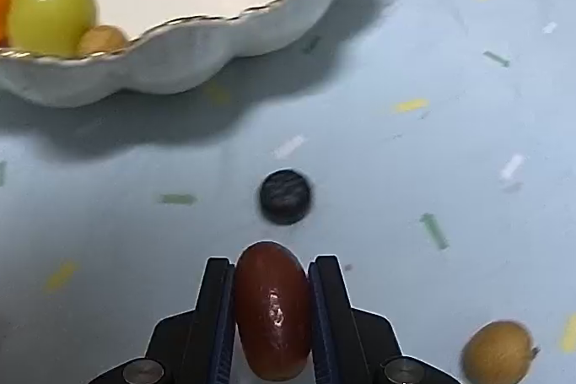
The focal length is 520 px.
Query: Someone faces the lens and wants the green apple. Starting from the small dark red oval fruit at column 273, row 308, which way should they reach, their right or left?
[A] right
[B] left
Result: A
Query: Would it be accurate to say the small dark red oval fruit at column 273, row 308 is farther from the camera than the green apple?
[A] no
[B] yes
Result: A
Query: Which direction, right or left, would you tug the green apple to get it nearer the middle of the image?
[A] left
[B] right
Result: B
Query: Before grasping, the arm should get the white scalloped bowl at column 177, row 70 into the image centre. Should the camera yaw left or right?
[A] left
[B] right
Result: A
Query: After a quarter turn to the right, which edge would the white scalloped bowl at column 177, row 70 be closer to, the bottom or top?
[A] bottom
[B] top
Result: B
